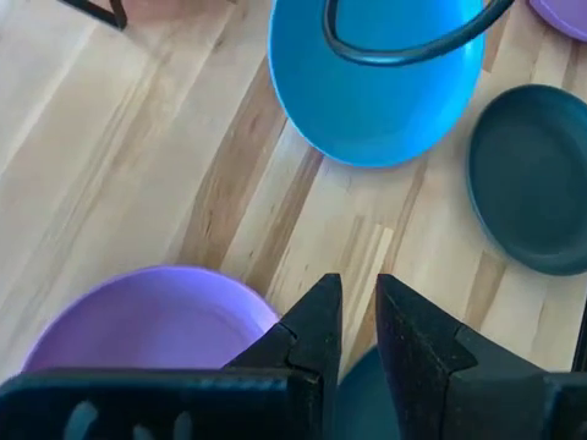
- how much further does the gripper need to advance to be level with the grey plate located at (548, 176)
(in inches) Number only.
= 12.6
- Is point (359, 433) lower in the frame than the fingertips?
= yes
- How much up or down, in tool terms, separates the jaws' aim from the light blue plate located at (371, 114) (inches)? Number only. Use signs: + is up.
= +1.0
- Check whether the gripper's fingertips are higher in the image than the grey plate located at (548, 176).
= no
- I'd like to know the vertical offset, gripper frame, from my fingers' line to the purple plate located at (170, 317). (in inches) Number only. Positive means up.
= -4.7
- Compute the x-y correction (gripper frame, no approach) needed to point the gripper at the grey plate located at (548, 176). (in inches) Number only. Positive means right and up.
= (+9.0, -1.6)
